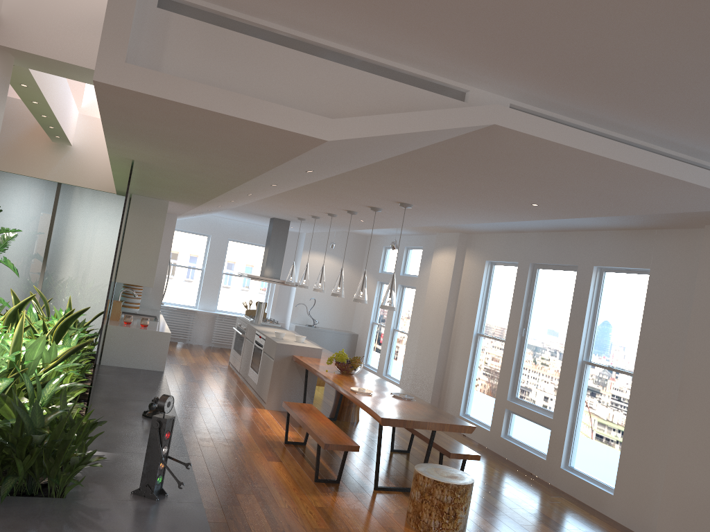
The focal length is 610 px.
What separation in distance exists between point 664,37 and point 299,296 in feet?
34.2

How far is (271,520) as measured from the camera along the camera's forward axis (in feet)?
14.0

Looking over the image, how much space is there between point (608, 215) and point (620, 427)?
246cm

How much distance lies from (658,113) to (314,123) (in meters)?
1.55

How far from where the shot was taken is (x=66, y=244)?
23.4ft

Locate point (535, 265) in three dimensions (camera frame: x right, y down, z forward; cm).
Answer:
(218, 0, 743)

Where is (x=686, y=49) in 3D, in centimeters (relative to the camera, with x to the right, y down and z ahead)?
(113, -74, 209)

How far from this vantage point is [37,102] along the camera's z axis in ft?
16.2

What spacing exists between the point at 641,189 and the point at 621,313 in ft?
9.82

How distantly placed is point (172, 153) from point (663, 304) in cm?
443

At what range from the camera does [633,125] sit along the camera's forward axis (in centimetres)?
296

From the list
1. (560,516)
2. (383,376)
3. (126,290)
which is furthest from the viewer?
(383,376)

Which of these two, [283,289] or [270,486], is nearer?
[270,486]

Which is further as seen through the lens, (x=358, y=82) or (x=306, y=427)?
(x=306, y=427)

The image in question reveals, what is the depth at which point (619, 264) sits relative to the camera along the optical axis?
6.10m

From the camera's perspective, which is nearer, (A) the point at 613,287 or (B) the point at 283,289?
(A) the point at 613,287

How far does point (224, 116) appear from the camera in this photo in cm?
233

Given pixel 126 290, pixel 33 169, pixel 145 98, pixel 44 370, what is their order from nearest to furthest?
pixel 145 98 → pixel 44 370 → pixel 33 169 → pixel 126 290

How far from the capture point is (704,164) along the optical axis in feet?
10.9

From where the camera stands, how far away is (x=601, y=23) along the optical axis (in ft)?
6.61

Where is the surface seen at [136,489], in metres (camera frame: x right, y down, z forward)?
(-1.20, 1.23, 3.38)

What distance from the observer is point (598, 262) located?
6375 mm

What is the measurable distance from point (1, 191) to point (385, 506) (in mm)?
5385
